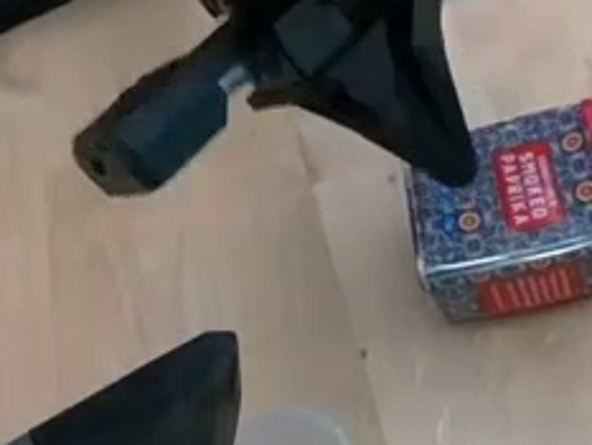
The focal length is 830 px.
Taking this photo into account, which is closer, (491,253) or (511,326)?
(491,253)

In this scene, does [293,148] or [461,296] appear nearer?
[461,296]

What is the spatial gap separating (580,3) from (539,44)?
30 millimetres

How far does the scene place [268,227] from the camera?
39.2cm

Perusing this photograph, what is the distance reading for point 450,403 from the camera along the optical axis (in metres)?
0.316

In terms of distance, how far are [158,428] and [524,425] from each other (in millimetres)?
249

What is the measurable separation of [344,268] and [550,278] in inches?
3.86

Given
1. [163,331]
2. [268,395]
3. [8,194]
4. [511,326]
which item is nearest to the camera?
[511,326]

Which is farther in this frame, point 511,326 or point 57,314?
point 57,314

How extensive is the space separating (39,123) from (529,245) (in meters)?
0.312

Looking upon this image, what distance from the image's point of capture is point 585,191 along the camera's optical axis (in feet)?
0.959

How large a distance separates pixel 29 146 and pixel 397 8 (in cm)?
29.9

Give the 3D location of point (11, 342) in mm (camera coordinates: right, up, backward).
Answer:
(-136, -58, -419)

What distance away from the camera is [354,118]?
0.865 ft

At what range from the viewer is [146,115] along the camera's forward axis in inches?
8.61

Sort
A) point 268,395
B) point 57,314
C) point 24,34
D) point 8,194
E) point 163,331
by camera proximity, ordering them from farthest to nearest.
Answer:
1. point 24,34
2. point 8,194
3. point 57,314
4. point 163,331
5. point 268,395

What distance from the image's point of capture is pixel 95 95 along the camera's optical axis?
487 millimetres

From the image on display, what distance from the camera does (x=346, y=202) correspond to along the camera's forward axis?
0.382 metres

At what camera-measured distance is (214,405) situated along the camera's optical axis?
0.094m

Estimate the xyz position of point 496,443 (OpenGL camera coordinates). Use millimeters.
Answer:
(76, -83, -302)

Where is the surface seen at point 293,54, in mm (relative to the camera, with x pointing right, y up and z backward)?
(0, 48, -238)

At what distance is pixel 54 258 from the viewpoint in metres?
0.436
